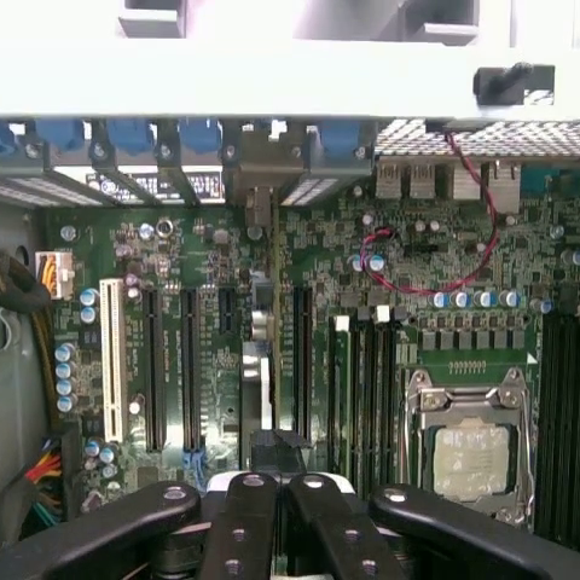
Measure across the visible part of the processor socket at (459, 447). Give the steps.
Physical size ~ 7.4 cm
Endpoints: (402, 449), (529, 446)
Size in the image = sqrt((529 - 402)**2 + (449 - 446)**2) = 127 px
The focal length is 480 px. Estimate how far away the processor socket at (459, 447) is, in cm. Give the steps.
Distance from the camera = focal length * physical size / size in the image = 480 * 7.4 / 127 = 28.0 cm
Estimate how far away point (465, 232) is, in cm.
26.2
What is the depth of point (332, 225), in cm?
26.1
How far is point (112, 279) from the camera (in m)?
0.249
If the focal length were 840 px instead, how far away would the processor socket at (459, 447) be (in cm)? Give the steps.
Distance from the camera = focal length * physical size / size in the image = 840 * 7.4 / 127 = 48.9 cm
